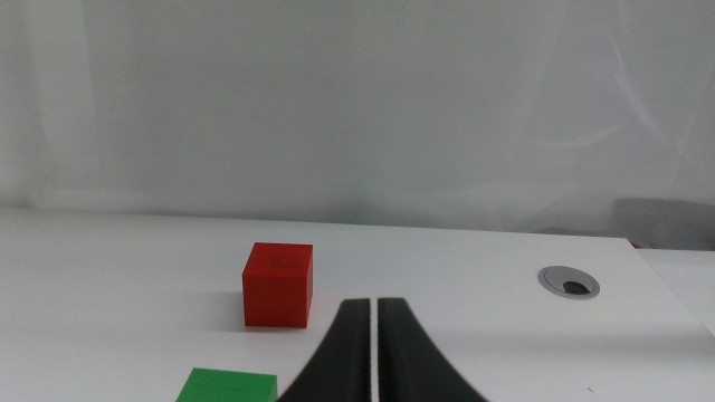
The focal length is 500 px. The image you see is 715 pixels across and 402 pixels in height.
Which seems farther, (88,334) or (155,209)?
(155,209)

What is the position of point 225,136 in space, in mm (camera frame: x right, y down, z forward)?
(-137, -73, 553)

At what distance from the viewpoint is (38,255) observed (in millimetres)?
497

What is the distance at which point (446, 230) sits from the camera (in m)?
0.600

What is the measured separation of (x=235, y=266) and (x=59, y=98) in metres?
0.257

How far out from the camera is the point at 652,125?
0.578 metres

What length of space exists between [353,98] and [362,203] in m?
0.127

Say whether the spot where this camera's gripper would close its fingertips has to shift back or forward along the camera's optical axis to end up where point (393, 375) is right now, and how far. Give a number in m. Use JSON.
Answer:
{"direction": "back", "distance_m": 0.036}

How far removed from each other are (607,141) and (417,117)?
0.736 feet

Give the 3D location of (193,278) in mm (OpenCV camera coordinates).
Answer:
(-147, 71, 476)

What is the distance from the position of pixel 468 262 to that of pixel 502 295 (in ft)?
0.207

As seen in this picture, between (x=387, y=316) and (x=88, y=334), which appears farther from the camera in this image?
(x=88, y=334)

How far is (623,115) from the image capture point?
570mm

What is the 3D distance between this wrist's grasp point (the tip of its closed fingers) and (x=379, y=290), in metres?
0.355

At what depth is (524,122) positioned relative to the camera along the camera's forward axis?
564 millimetres

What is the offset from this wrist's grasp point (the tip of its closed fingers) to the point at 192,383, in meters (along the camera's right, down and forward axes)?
(-0.097, 0.071, 0.170)

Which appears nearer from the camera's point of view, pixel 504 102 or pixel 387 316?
pixel 387 316

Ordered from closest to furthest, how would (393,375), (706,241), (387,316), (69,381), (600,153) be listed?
(393,375)
(387,316)
(69,381)
(600,153)
(706,241)

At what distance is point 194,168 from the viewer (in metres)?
0.570

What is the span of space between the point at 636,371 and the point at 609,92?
31.0cm

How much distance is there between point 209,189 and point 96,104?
14.5cm

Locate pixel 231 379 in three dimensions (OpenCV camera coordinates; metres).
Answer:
(-0.069, 0.102, 0.295)

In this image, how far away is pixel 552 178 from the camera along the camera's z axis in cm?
59.7

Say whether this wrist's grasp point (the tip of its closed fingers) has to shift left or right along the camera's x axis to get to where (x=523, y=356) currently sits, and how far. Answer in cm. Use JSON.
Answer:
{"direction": "right", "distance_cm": 12.8}

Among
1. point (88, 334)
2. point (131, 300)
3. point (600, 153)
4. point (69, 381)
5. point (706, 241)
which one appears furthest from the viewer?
point (706, 241)

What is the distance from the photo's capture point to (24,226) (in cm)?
54.8

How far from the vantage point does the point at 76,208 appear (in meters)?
0.587
